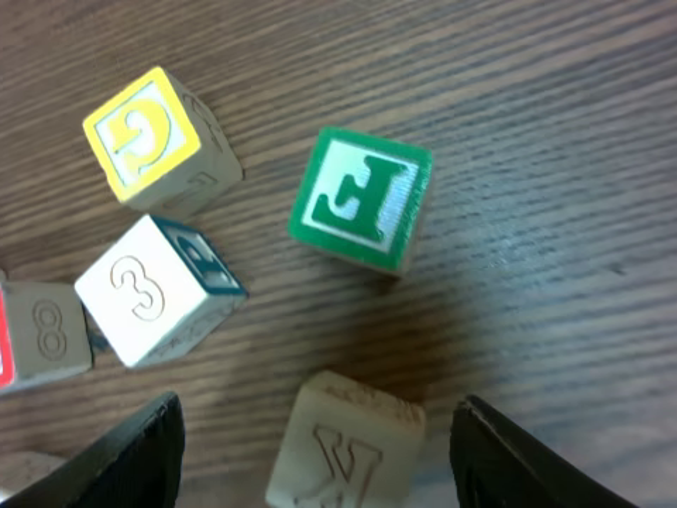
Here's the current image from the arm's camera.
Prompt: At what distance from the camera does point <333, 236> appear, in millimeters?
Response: 111 millimeters

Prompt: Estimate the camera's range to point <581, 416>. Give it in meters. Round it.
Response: 0.12 meters

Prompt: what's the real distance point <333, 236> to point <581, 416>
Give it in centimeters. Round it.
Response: 8 centimeters

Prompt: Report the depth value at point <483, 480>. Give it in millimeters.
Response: 81 millimeters

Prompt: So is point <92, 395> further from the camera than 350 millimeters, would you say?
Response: no

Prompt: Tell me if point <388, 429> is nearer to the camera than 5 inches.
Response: yes

